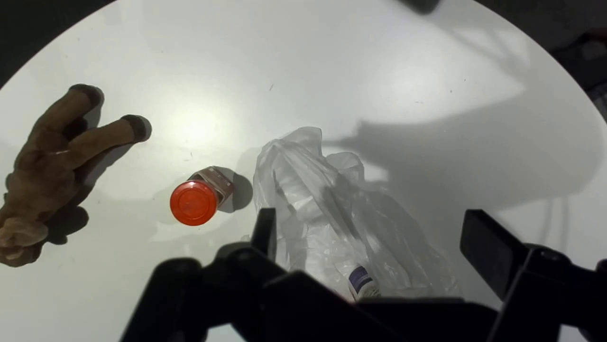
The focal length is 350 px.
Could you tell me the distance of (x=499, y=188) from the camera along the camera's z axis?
1.517 feet

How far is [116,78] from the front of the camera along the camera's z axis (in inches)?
16.48

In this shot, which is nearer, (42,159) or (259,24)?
(42,159)

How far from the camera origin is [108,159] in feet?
1.400

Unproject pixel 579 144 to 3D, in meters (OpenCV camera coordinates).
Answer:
(0.365, -0.038, 0.463)

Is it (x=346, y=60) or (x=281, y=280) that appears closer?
(x=281, y=280)

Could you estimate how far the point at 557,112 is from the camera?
456 millimetres

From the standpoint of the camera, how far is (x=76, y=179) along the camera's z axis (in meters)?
0.399

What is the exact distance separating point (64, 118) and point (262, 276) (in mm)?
370

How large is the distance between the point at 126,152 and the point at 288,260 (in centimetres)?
24.0

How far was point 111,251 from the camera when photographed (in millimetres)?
438

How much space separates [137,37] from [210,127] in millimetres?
135

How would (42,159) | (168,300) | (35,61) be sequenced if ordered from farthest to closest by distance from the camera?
(35,61)
(42,159)
(168,300)

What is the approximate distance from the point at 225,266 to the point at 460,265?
43.9 cm

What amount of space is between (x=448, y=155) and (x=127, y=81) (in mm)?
411

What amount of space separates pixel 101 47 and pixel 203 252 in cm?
27.7

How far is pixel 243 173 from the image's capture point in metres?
0.438

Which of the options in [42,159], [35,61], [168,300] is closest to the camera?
[168,300]

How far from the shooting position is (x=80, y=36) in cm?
41.2

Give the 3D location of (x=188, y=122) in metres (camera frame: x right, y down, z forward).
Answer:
(-0.144, -0.062, 0.428)

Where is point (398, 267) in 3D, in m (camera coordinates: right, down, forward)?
(0.121, 0.123, 0.453)

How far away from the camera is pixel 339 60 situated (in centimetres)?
43.2

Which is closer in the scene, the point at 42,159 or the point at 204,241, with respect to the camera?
the point at 42,159
